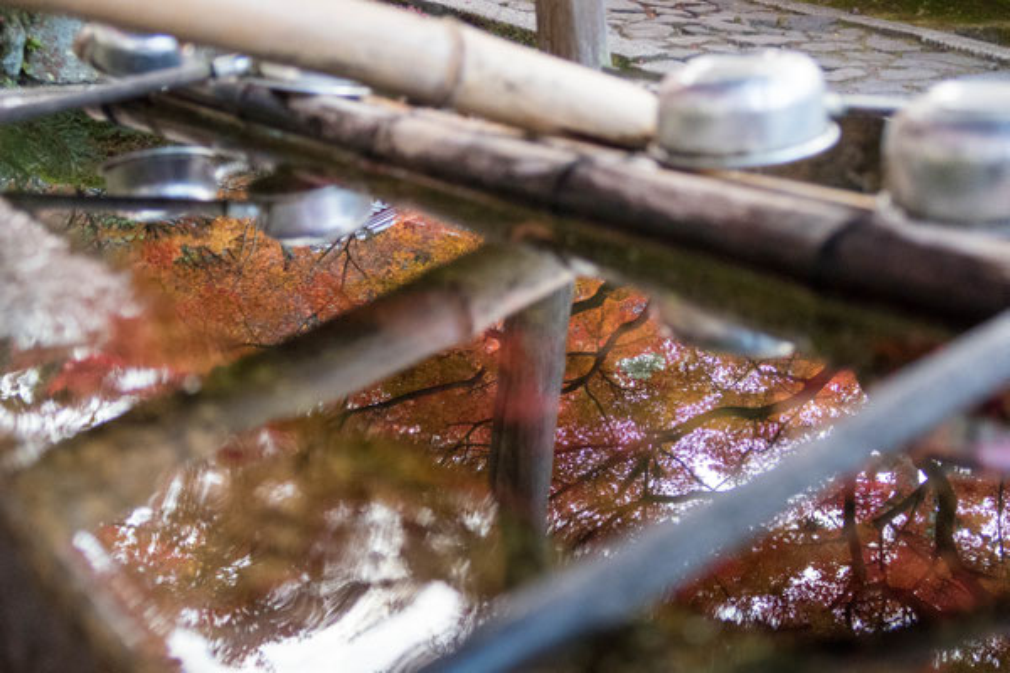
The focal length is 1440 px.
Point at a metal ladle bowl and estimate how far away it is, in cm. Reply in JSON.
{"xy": [743, 111], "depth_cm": 75.4}
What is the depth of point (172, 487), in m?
0.610
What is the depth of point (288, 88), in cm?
96.9
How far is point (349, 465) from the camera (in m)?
0.662
